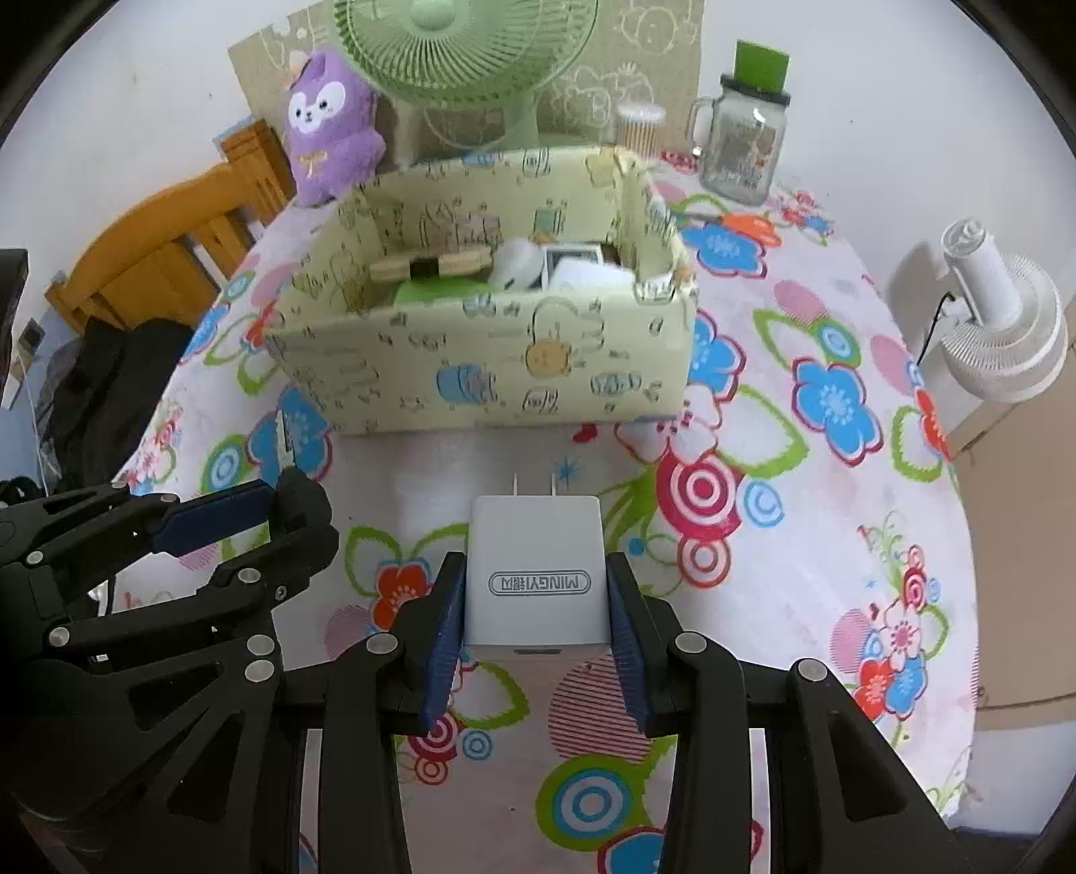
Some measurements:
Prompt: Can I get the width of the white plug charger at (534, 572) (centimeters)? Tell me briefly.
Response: Edge to edge, the white plug charger at (534, 572) spans 3.7 centimeters.

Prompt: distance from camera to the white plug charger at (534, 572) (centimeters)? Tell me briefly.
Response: The range from the camera to the white plug charger at (534, 572) is 10.6 centimeters.

